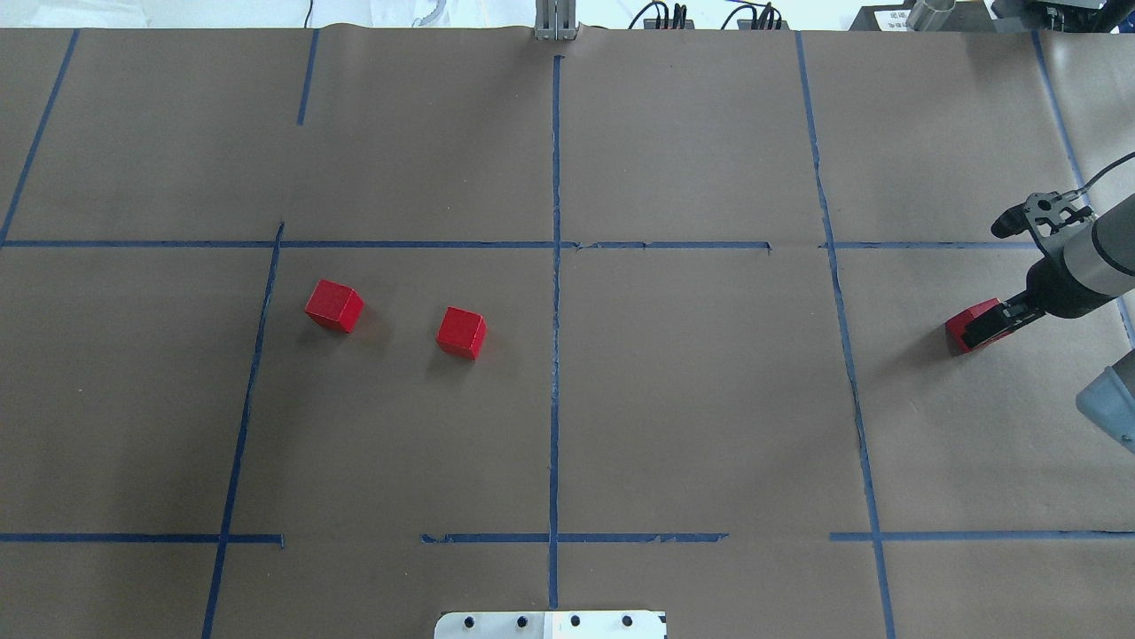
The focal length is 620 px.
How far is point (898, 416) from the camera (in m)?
0.816
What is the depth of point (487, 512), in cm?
76.5
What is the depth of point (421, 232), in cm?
90.1
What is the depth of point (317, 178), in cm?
93.4
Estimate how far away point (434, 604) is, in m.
0.730
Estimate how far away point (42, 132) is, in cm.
95.3
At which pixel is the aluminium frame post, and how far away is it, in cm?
(555, 19), 99.3 cm
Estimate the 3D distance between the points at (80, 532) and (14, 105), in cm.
69.6
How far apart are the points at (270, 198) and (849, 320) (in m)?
0.856
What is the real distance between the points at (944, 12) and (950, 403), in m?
0.710
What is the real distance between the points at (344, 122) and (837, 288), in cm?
78.4
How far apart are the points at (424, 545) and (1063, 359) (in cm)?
88.5
